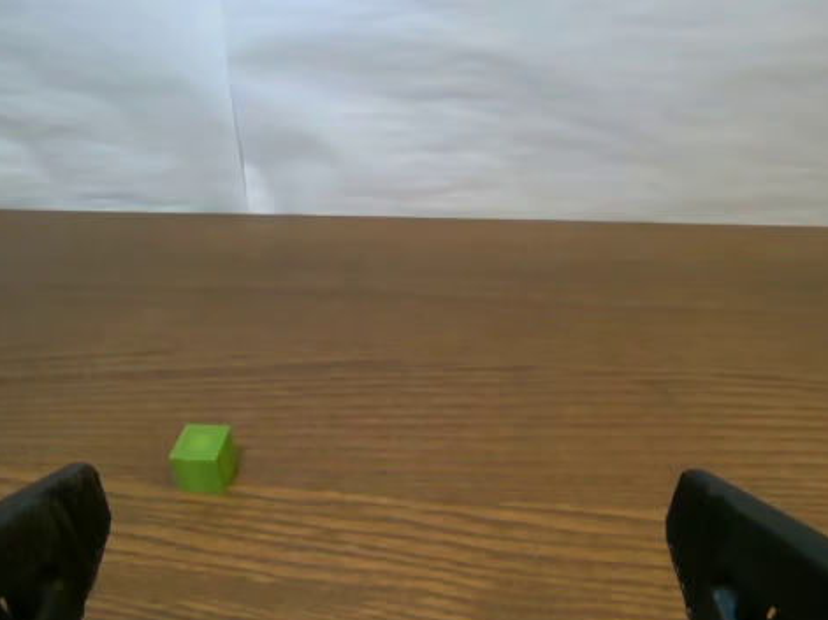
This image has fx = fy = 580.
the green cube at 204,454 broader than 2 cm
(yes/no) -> yes
